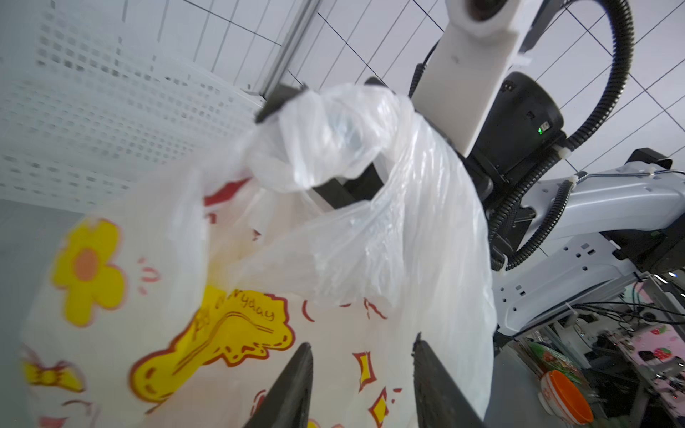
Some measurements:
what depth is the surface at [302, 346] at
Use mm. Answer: 85 millimeters.
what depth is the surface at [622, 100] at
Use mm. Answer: 505 millimeters.
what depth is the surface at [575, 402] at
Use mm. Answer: 599 millimeters.
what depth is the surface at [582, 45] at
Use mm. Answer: 503 millimeters.
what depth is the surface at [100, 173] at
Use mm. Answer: 282 millimeters.
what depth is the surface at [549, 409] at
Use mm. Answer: 622 millimeters.
